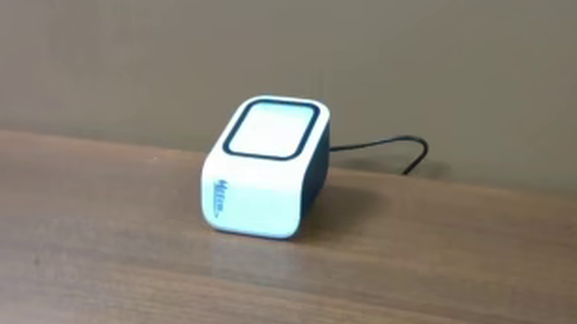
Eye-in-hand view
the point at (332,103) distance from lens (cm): 66
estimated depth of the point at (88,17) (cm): 73
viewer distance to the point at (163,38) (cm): 71
